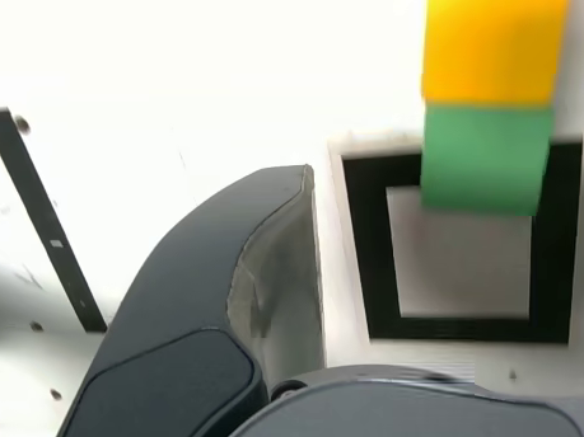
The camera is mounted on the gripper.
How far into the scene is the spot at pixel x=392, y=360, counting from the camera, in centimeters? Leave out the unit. 27.0
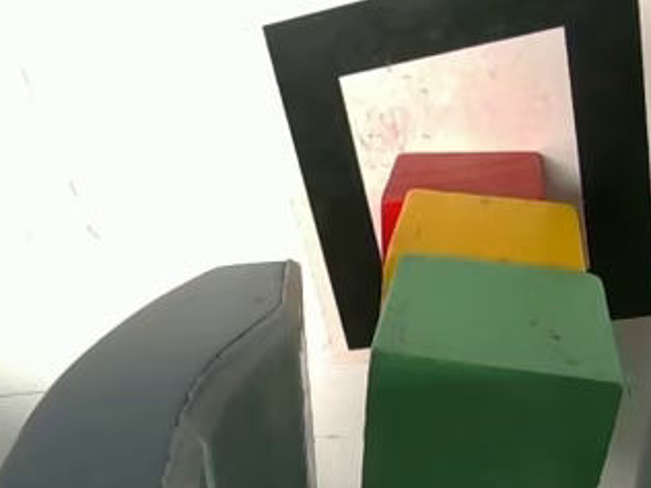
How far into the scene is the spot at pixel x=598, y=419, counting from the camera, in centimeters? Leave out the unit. 11.9
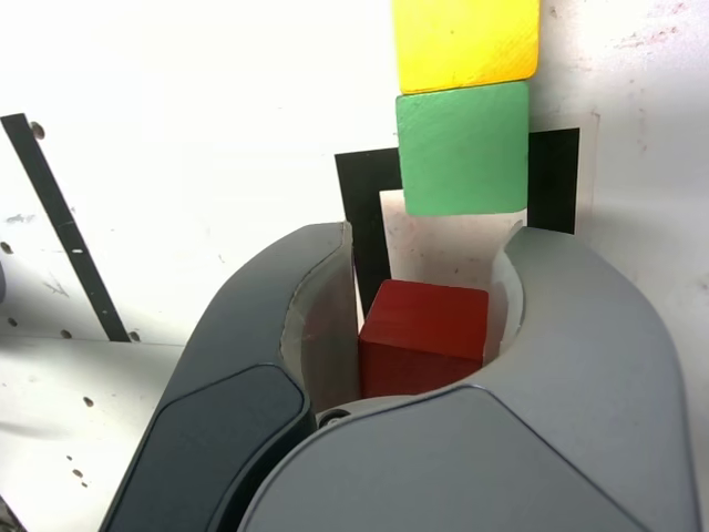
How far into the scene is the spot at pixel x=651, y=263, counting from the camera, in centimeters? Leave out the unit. 17.3
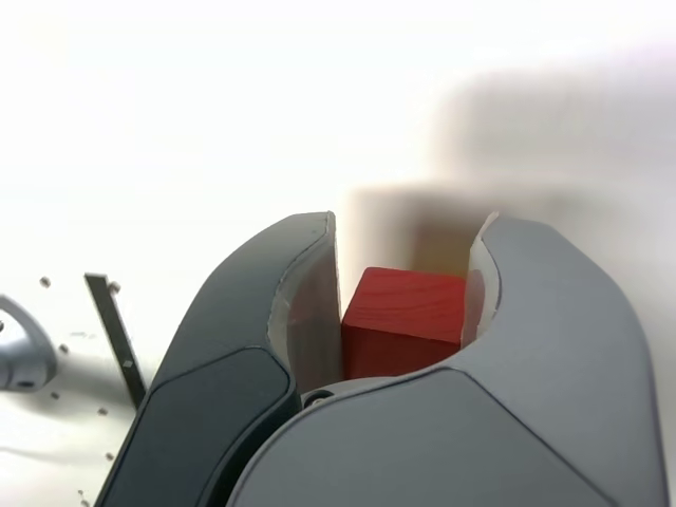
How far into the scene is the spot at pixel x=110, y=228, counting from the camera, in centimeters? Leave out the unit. 27.2
